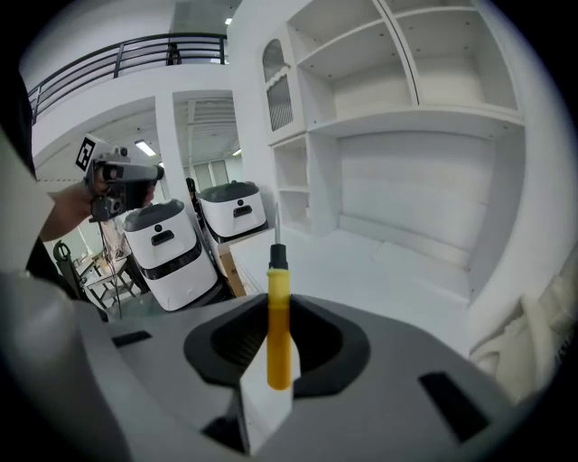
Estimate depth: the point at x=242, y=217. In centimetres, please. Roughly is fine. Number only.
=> 111
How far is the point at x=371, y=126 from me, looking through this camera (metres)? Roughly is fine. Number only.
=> 0.39
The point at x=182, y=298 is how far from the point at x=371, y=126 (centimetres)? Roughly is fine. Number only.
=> 162
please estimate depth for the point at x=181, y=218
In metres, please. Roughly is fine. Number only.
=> 0.88
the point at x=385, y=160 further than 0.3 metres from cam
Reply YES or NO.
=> YES.
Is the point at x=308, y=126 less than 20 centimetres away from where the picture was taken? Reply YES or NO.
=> NO.
